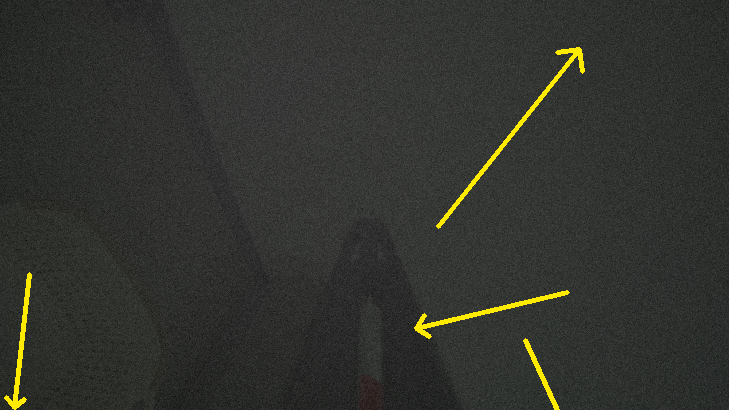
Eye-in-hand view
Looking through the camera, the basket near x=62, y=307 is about 36 centimeters away.
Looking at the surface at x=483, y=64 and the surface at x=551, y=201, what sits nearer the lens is the surface at x=483, y=64.
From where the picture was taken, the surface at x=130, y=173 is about 49 centimeters away.
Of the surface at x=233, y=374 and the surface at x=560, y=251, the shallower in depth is the surface at x=233, y=374.
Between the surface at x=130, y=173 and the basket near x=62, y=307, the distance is 24 centimeters.
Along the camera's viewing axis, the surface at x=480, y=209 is 66 centimeters out.
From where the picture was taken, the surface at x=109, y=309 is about 36 centimeters away.
